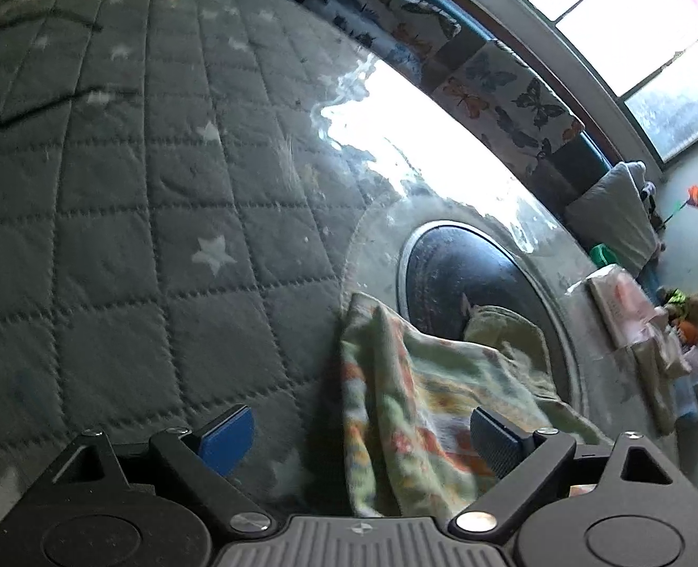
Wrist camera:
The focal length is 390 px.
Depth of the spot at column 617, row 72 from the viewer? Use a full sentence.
The spot at column 617, row 72 has a depth from the camera of 1.93 m.
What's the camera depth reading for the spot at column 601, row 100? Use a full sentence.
The spot at column 601, row 100 lies at roughly 2.00 m from the camera.
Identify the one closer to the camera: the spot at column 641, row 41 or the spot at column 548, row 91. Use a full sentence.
Of the spot at column 548, row 91 and the spot at column 641, row 41, the one nearer the lens is the spot at column 548, row 91.
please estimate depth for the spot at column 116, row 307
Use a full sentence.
Measured from the camera, the spot at column 116, row 307 is 0.16 m away.
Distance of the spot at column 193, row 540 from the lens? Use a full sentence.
The spot at column 193, row 540 has a depth from the camera of 0.05 m.
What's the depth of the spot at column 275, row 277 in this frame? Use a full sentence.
From where the picture was taken, the spot at column 275, row 277 is about 0.22 m away.
